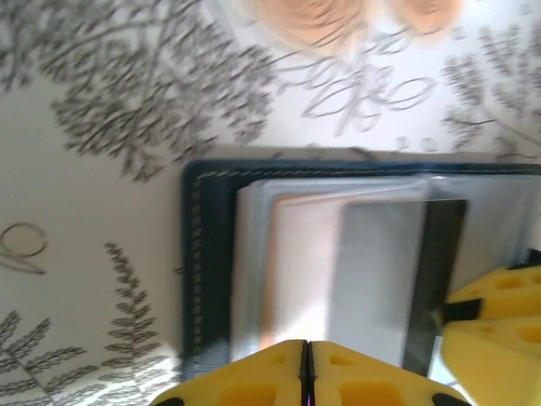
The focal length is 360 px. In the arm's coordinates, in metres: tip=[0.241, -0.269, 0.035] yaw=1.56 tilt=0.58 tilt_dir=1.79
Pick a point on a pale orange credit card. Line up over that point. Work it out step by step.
Pale orange credit card: pixel (302, 265)
Where the gripper would land: (277, 326)
Error right in the image ≈ 0.008 m
Error up in the image ≈ 0.018 m
Image right, in the arm's axes = (cos(yaw), sin(yaw)) = (cos(1.56), sin(1.56)) = (0.011, 1.000)
Image up, in the arm's axes = (-sin(yaw), cos(yaw)) = (-1.000, 0.011)
Move = error right × image right + error up × image up = 0.008 × (0.011, 1.000) + 0.018 × (-1.000, 0.011) = (-0.018, 0.008) m
New position = tip + move = (0.241, -0.269) + (-0.018, 0.008) = (0.223, -0.261) m
Distance to move = √((-0.018)² + 0.008²) = 0.01970 m
Lined up before the move (within 0.02 m)? 0.01970 < 0.02, so yes
